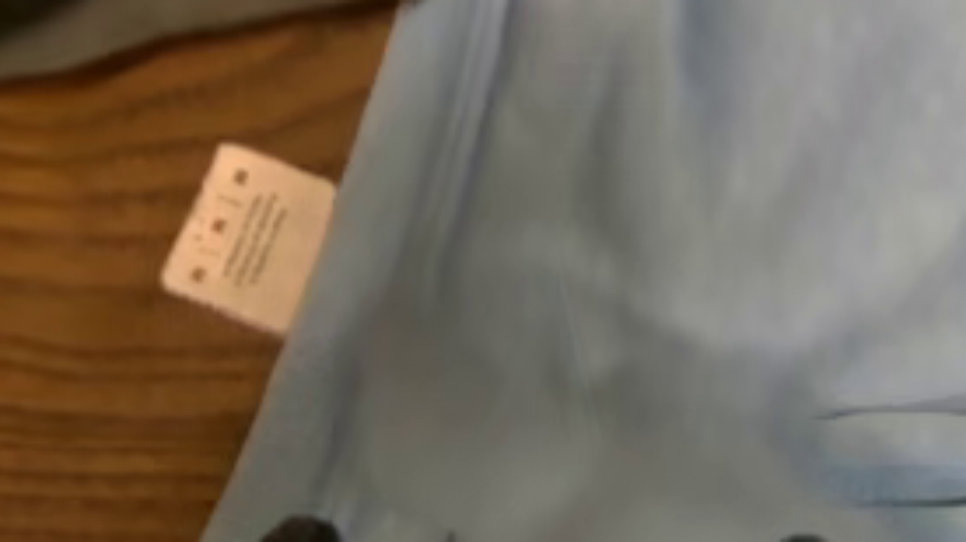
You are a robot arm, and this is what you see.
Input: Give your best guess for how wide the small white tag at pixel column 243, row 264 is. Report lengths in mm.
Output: Somewhere near 23 mm.
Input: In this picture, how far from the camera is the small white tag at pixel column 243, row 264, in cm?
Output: It's roughly 19.1 cm from the lens.
